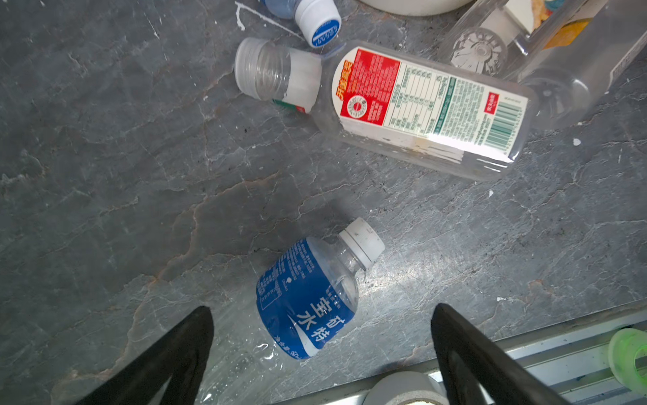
**Question:** If the small blue-labelled bottle located at (x=308, y=295) were turned to face the red-and-white labelled bottle located at (x=420, y=105), would it be facing to the left or right in the photo?
**Answer:** Right

**Question:** With x increasing rightward in the image, would sorting the list [the red-and-white labelled bottle located at (x=420, y=105), the small blue-labelled bottle located at (x=308, y=295)] by descending x leave it unchanged?
**Answer:** Yes

**Question:** Reading the picture upward from its lower edge, which comes last, the small blue-labelled bottle located at (x=308, y=295) or the red-and-white labelled bottle located at (x=420, y=105)?
**Answer:** The red-and-white labelled bottle

